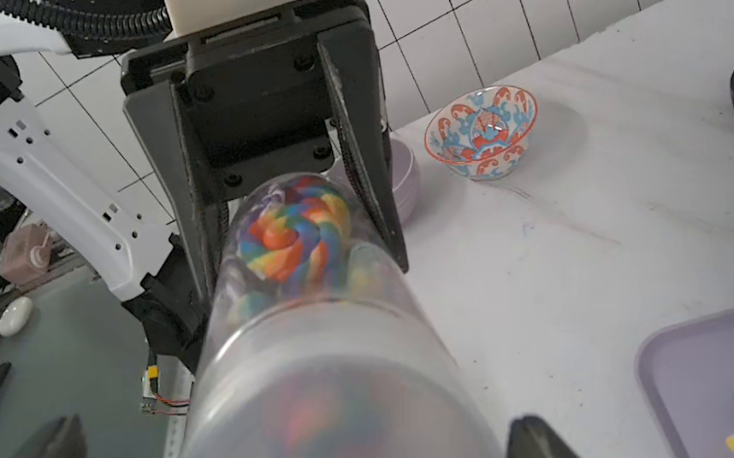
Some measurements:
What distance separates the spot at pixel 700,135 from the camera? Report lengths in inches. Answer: 22.6
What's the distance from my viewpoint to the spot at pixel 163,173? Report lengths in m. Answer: 0.197
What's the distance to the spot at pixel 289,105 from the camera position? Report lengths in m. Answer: 0.231
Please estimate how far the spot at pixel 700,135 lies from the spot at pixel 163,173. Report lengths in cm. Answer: 53.8
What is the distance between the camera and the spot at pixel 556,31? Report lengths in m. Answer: 0.786
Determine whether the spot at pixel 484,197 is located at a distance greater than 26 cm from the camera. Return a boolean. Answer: true
